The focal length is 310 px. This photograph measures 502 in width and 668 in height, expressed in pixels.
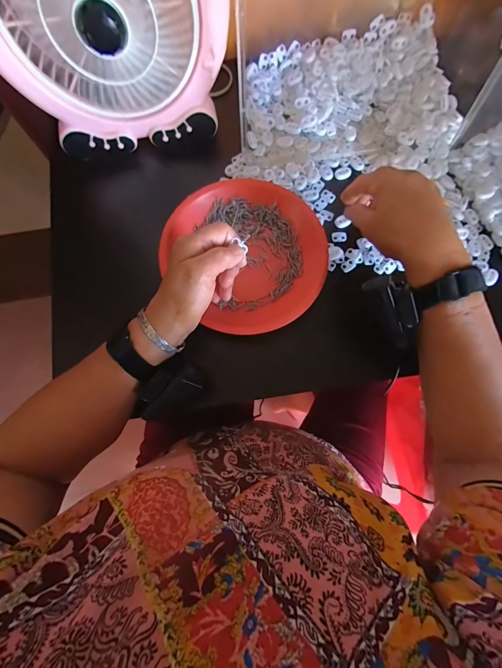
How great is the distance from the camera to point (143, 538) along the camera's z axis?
0.204m

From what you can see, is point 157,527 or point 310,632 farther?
point 157,527

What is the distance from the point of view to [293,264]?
0.385m

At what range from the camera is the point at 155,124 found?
1.284 ft

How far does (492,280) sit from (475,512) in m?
0.286

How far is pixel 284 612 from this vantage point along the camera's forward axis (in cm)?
18.1

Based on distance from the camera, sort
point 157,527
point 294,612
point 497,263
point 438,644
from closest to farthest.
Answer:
point 438,644, point 294,612, point 157,527, point 497,263

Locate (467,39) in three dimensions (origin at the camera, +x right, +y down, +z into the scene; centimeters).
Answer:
(31.4, -42.9, 44.7)

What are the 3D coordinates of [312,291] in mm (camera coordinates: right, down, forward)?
(72, -50, 362)

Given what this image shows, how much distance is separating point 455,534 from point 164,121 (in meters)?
0.516

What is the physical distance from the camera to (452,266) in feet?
0.889

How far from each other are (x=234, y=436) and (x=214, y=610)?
0.186 metres

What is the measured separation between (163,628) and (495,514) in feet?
0.759

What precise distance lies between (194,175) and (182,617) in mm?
513

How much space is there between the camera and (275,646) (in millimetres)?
165

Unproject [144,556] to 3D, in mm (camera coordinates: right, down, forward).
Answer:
(-68, 142, 197)

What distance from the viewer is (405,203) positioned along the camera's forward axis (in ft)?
0.947

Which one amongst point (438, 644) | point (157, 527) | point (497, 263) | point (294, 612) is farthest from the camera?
point (497, 263)

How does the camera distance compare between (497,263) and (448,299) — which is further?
(497,263)

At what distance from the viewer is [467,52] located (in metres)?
0.453

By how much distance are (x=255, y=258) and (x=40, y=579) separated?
0.342 m

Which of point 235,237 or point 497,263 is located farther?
point 497,263

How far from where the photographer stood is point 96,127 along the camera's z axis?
1.252 feet
